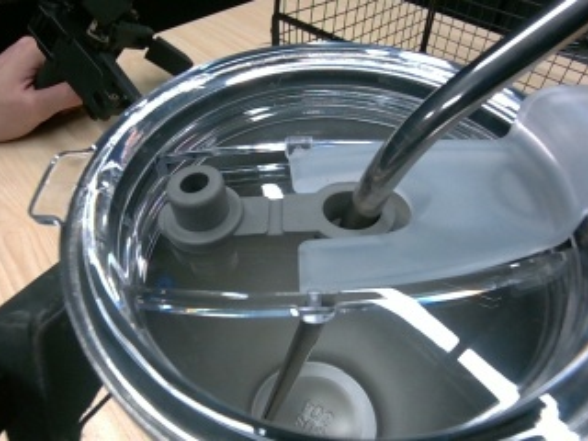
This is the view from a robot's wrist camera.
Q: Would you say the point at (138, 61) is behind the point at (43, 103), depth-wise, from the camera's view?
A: Yes.
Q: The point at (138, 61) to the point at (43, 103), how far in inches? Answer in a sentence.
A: That's roughly 5.1 inches.
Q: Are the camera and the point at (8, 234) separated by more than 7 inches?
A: Yes.
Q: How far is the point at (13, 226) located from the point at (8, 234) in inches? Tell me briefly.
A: Roughly 0.3 inches.
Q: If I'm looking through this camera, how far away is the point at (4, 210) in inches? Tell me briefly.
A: 11.2 inches from the camera.
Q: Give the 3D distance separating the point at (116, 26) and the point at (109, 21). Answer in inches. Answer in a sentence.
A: My estimate is 1.1 inches.
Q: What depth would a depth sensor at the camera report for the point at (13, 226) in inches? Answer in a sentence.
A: The point at (13, 226) sits about 10.8 inches away.
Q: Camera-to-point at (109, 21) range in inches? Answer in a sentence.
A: I'd estimate 11.6 inches.
